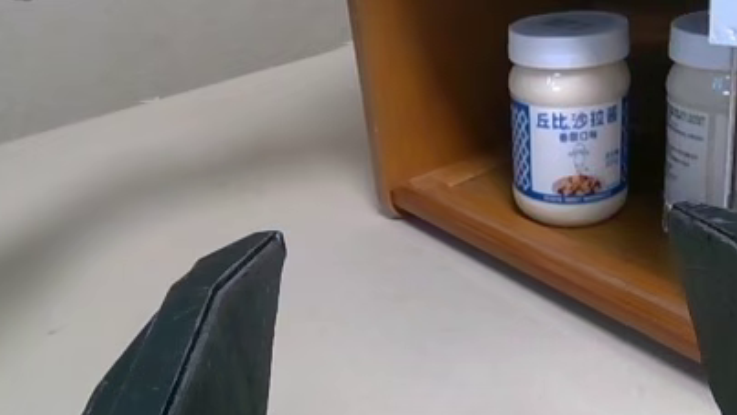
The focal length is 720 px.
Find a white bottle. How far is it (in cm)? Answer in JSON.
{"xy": [569, 75], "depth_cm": 31.3}
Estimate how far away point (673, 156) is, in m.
0.319
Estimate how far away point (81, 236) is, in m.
0.404
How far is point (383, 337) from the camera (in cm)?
29.3
